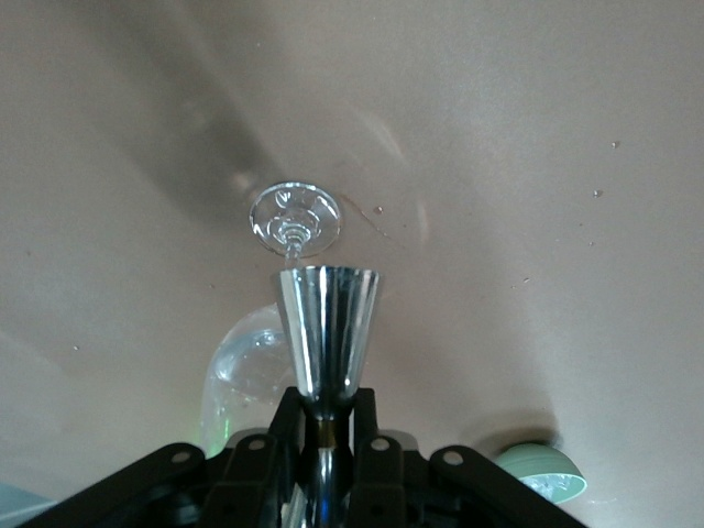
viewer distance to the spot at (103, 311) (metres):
0.38
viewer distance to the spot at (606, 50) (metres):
0.25
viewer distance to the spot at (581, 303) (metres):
0.40
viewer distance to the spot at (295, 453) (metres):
0.14
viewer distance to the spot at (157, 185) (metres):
0.30
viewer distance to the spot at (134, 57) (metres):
0.24
